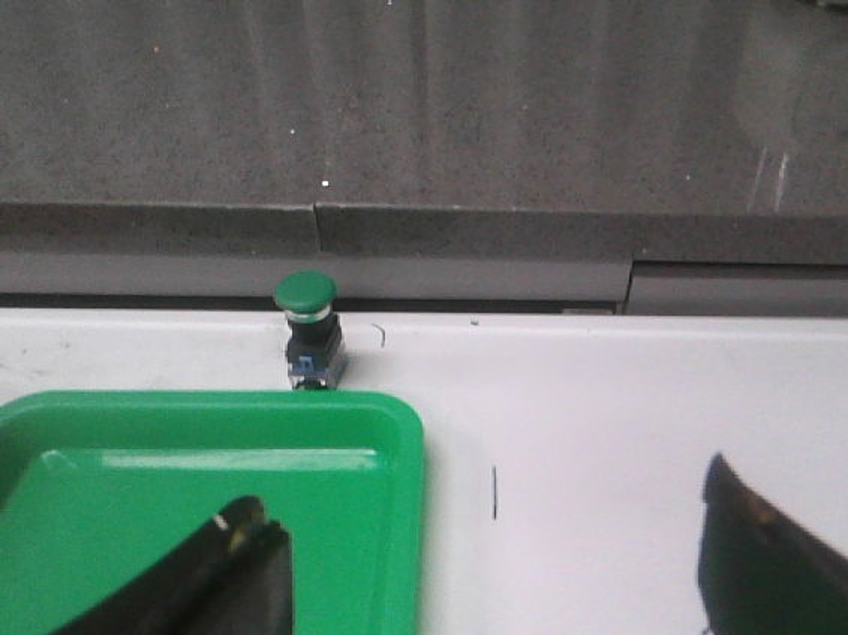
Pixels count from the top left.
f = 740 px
forward gap from the jaw tips along the approach axis to the green button at pixel x=304, y=292	14 inches
forward gap from the jaw tips along the approach axis to the green tray at pixel x=111, y=475	11 inches
left or right from the gripper to the green tray at pixel x=111, y=475	left
the green button at pixel x=304, y=292 horizontal side vs hand	left
